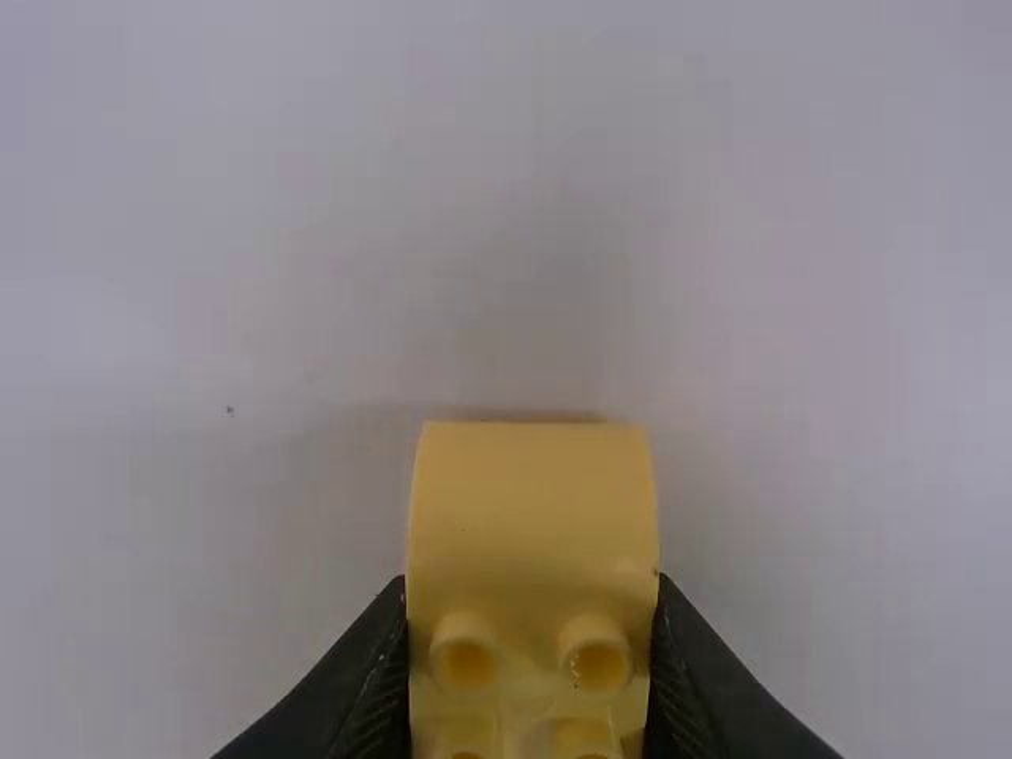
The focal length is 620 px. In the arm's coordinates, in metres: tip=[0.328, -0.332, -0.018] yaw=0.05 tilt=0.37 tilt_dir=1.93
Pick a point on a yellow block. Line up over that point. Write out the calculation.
Yellow block: pixel (533, 506)
Spot straight below the gripper: (522, 609)
Error right in the image ≈ 0.003 m
Error up in the image ≈ 0.019 m
Image right, in the arm's axes = (cos(yaw), sin(yaw)) = (cos(0.05), sin(0.05)) = (0.999, 0.050)
Image up, in the arm's axes = (-sin(yaw), cos(yaw)) = (-0.050, 0.999)
Move = error right × image right + error up × image up = 0.003 × (0.999, 0.050) + 0.019 × (-0.050, 0.999) = (0.002, 0.019) m
Target = tip + move = (0.328, -0.332) + (0.002, 0.019) = (0.330, -0.313) m
Length of the move = √(0.002² + 0.019²) = 0.019 m
Already lined up (within 0.02 m)? 0.019 < 0.02, so yes
